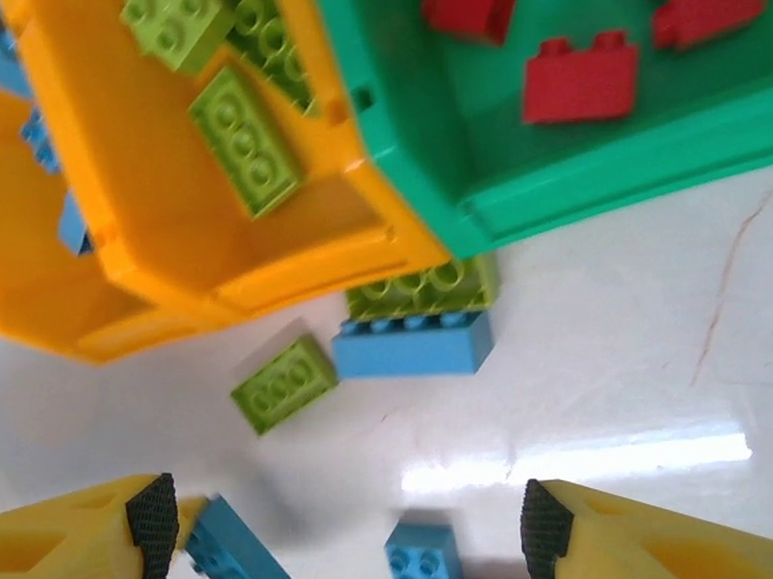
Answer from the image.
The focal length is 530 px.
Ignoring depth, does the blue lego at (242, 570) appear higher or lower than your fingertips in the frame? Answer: lower
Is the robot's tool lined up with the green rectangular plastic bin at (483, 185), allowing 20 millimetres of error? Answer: no
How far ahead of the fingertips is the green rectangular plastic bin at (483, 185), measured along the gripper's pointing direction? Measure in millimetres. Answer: 107
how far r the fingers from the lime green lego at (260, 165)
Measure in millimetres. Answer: 191
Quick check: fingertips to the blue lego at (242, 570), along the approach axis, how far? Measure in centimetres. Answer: 11.0
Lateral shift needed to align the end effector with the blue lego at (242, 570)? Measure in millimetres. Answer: 54 left
